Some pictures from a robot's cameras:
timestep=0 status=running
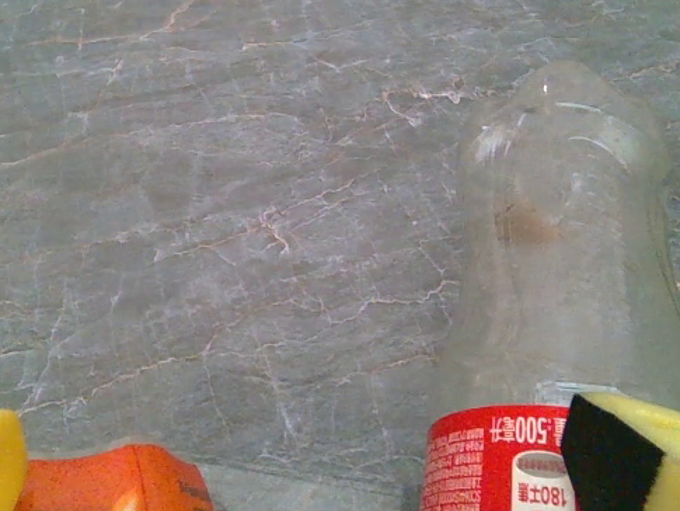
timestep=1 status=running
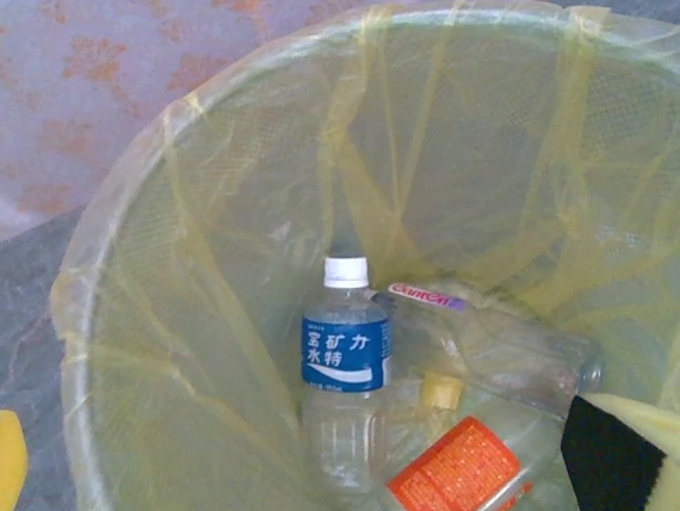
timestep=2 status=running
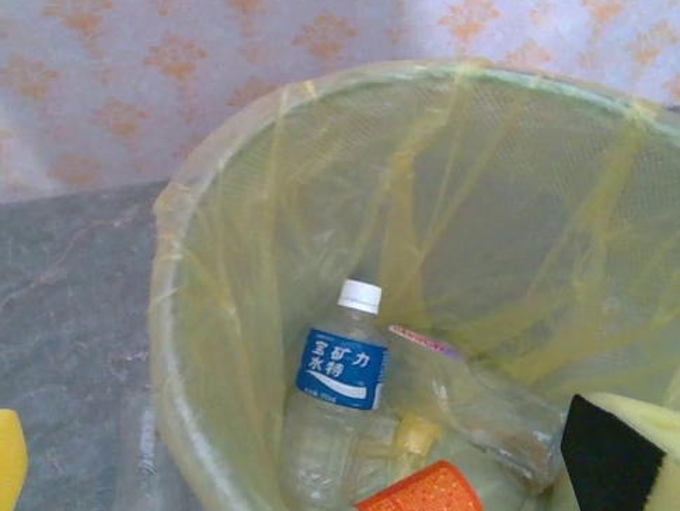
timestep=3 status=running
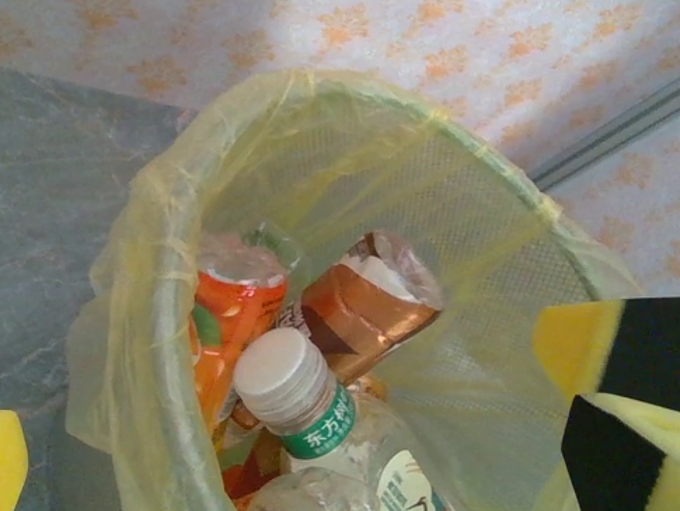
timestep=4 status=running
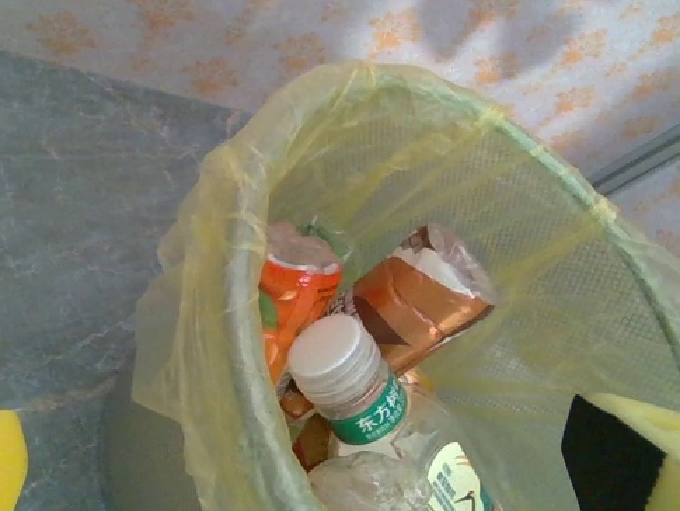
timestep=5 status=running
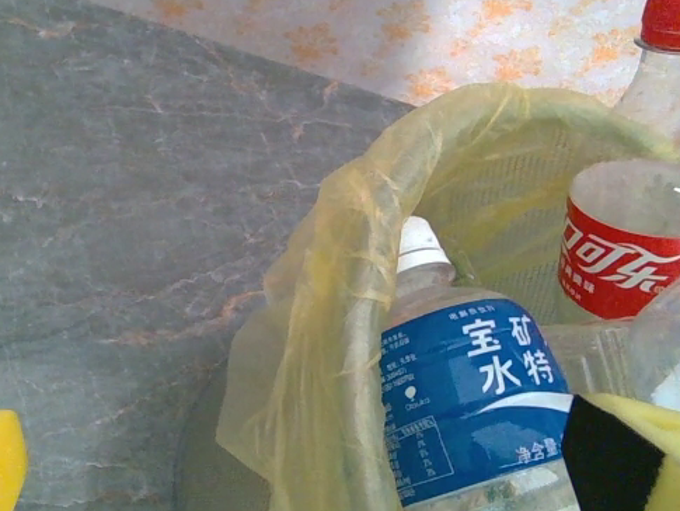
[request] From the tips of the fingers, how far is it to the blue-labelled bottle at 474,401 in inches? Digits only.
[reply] 3.0
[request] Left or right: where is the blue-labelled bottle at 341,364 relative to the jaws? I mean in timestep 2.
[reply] right
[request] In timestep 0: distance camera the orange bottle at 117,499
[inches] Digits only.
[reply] 4.2
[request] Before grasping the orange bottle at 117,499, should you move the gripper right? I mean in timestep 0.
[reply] no
